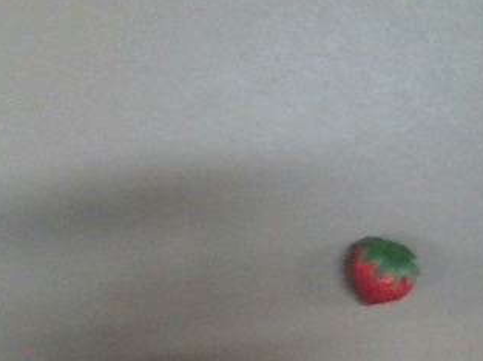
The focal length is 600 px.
Query: What would you say the width of the small red strawberry located at (383, 272) is?
Result: 3.2cm
